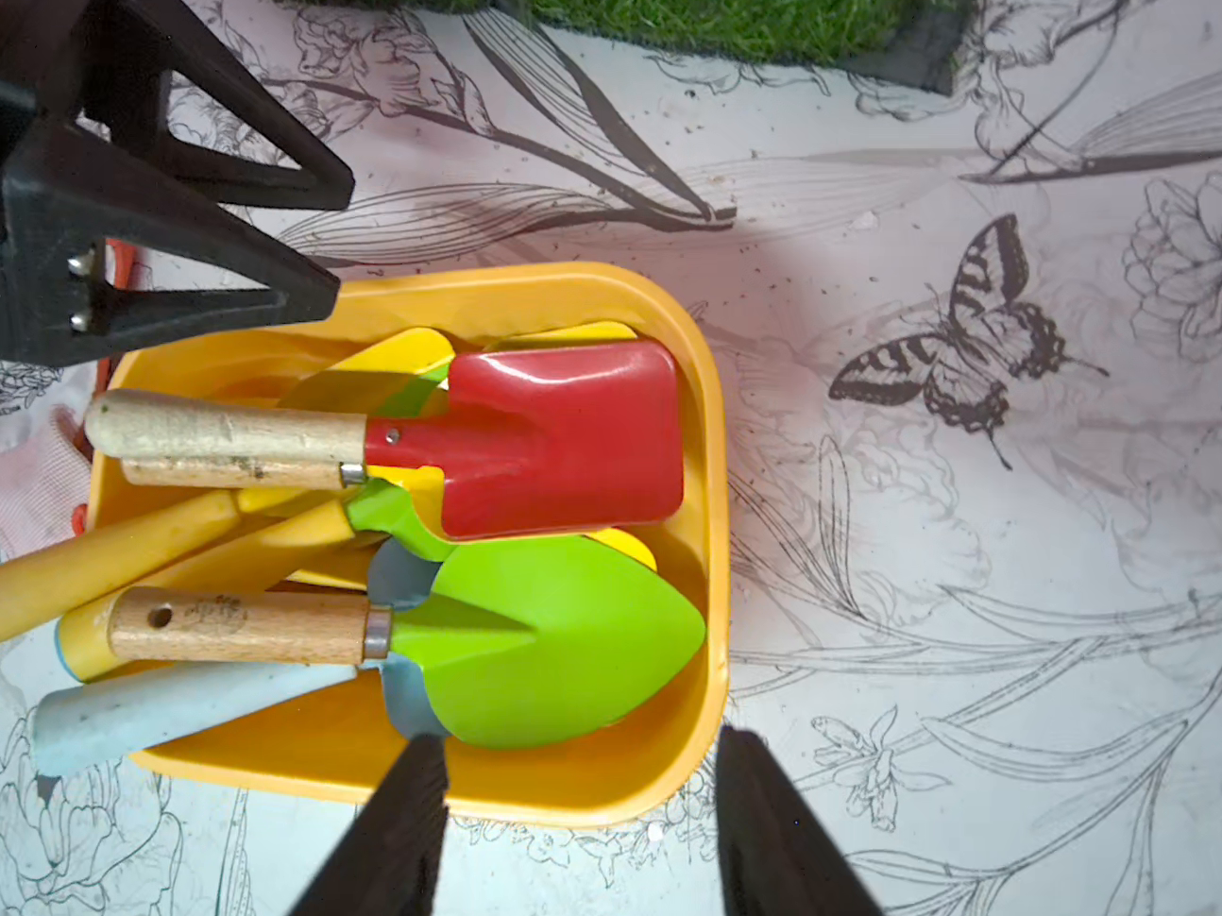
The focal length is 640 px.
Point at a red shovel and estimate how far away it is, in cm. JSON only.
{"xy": [555, 446], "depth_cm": 21.1}
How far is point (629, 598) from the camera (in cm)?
20.2
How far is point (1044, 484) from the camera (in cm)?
22.7
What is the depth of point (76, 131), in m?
0.141
